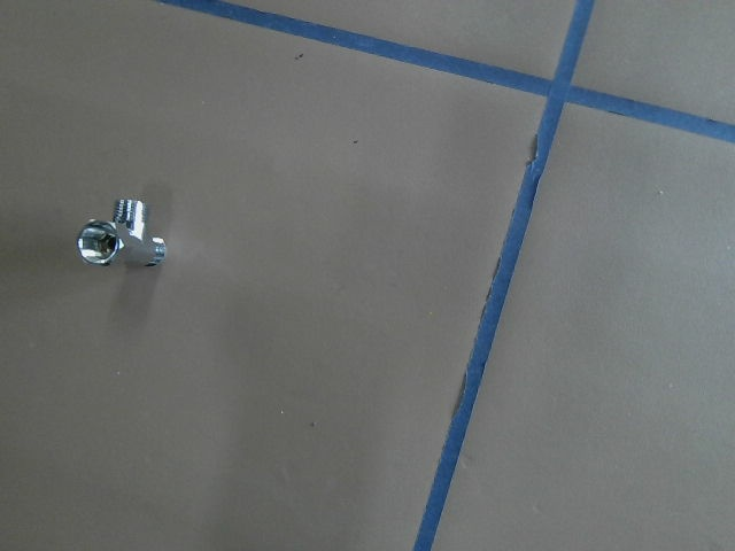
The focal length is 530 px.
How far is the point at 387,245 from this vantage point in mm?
329

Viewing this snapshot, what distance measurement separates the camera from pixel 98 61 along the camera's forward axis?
350 millimetres

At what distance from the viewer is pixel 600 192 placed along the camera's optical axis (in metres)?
0.316

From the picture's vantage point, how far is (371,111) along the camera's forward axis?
331mm

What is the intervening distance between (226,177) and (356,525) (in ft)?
0.764

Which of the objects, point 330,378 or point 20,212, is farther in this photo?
point 20,212

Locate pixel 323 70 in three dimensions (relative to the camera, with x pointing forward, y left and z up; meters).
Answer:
(0.334, 0.029, 0.128)

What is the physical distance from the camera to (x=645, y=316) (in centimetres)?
31.3

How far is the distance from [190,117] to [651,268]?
0.984ft

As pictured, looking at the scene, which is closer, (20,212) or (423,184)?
(423,184)

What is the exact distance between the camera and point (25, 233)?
1.160 ft

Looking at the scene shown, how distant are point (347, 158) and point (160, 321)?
0.523ft

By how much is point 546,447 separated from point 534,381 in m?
0.039

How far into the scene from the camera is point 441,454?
0.324m

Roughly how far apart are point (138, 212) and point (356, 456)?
0.197 metres

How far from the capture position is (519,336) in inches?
12.60

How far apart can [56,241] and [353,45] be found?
0.762 ft

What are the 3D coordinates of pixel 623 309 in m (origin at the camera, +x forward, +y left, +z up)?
(0.314, -0.150, -0.021)

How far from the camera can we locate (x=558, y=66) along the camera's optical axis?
320mm

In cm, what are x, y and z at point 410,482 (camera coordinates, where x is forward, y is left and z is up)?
(32.5, -2.5, -12.8)

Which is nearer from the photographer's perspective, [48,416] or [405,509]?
[405,509]
